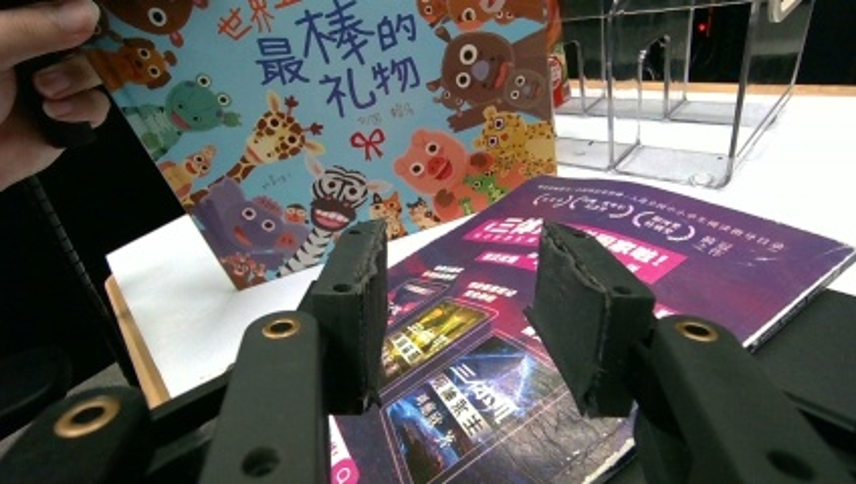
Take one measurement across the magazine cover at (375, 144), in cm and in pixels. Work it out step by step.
True size: about 28.1 cm
Edges: (142, 144), (554, 144)
Apparent size = 554 - 142 = 412 px
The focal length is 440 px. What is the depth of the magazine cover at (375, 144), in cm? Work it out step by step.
Distance from the camera = focal length * true size / apparent size = 440 * 28.1 / 412 = 30.0 cm
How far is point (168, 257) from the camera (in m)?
0.420
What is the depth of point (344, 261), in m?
0.086
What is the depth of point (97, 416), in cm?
5.5
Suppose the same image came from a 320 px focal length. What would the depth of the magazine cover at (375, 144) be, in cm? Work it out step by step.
Distance from the camera = focal length * true size / apparent size = 320 * 28.1 / 412 = 21.8 cm
